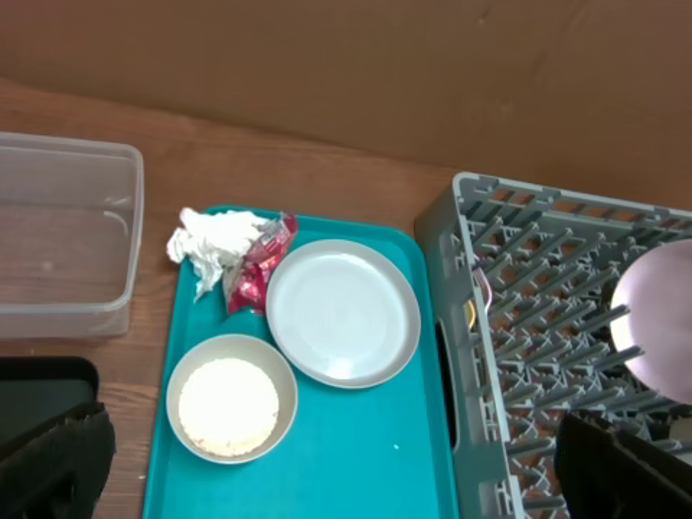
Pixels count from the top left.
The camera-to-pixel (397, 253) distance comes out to 0.629m.
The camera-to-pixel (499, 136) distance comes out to 0.690m.
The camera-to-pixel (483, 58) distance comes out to 0.578m.
